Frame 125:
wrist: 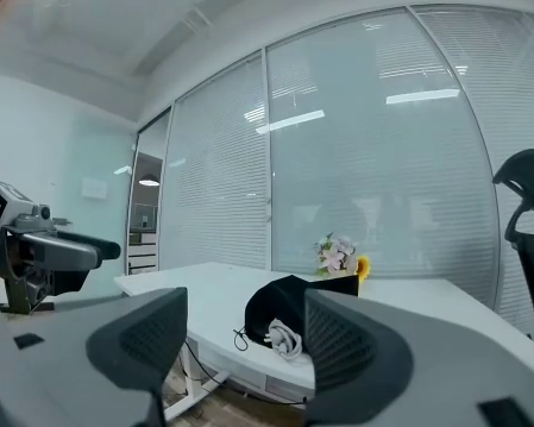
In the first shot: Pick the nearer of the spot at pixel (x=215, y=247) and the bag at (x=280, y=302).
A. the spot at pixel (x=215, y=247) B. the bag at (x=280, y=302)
B. the bag at (x=280, y=302)
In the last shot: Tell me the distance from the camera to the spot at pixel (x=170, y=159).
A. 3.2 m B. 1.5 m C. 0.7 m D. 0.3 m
B. 1.5 m
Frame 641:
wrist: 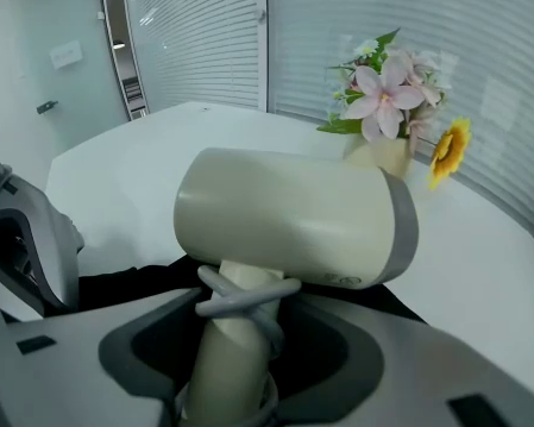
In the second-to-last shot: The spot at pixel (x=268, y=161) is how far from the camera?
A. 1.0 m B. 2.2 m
A. 1.0 m
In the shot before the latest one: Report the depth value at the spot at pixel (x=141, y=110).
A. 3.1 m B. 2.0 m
B. 2.0 m
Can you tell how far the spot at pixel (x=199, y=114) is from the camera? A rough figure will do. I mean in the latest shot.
0.5 m.
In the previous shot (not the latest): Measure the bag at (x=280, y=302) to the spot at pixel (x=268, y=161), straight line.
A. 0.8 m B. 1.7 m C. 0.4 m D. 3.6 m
A. 0.8 m
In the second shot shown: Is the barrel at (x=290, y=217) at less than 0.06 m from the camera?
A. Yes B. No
B. No
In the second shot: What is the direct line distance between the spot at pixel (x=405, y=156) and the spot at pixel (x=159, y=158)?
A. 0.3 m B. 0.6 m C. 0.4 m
C. 0.4 m
